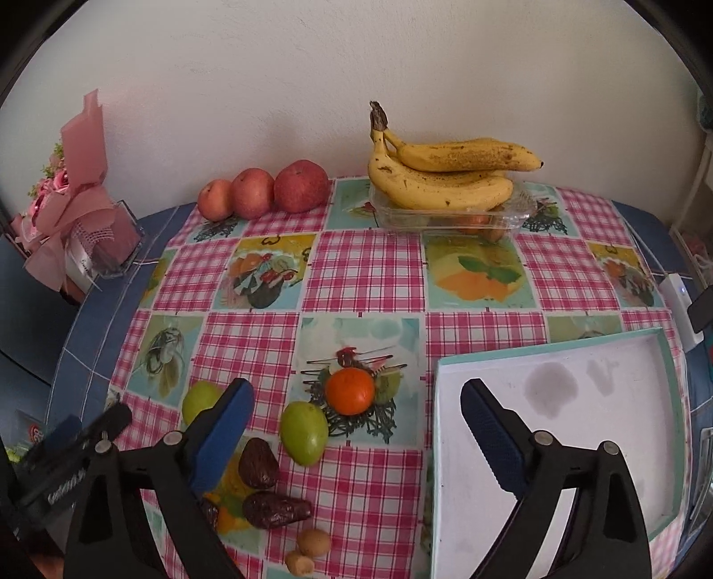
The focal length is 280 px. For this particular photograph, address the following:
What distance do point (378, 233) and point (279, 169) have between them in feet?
0.736

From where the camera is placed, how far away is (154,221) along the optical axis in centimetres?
47.7

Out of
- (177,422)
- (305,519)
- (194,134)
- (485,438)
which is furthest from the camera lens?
(194,134)

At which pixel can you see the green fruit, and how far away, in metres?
(304, 433), 0.186 metres

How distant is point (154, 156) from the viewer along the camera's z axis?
382mm

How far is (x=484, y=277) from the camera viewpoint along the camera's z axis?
0.866 feet

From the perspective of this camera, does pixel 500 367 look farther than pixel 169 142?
No

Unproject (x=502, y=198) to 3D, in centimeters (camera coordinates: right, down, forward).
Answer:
(16.5, -12.0, 25.7)

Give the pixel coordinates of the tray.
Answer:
(669, 445)

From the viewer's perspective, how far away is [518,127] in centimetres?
28.5

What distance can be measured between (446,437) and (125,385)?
0.393 metres

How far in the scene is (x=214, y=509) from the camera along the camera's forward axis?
171 millimetres

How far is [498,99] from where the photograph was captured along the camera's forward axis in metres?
0.260

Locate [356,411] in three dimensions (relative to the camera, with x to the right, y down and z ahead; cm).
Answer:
(0.1, 8.3, 20.3)

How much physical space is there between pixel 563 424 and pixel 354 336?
0.217m

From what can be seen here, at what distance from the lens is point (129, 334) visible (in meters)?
0.309

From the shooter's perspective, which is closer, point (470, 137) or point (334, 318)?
point (334, 318)

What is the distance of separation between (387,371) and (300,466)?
0.114m

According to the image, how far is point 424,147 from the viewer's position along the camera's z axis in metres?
0.261
